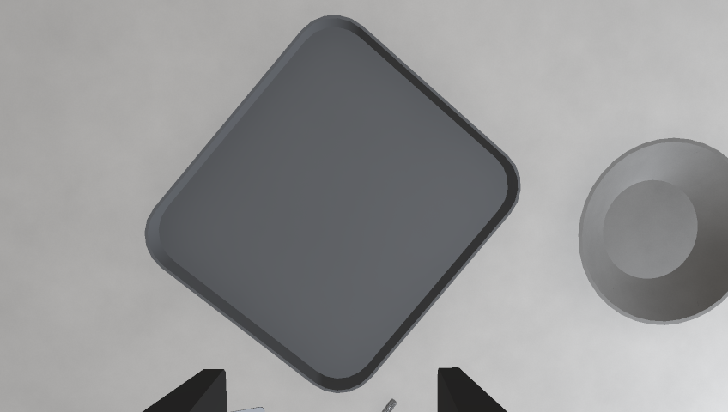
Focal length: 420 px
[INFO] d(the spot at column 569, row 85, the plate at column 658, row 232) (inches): 5.5
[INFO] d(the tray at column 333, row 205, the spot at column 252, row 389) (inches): 6.2
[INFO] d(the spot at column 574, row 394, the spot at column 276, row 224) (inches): 11.1
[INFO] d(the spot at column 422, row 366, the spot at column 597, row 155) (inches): 8.6
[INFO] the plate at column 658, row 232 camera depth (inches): 13.4
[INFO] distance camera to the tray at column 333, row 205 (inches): 12.7
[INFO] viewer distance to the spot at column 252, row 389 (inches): 13.0
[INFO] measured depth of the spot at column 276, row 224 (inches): 12.6
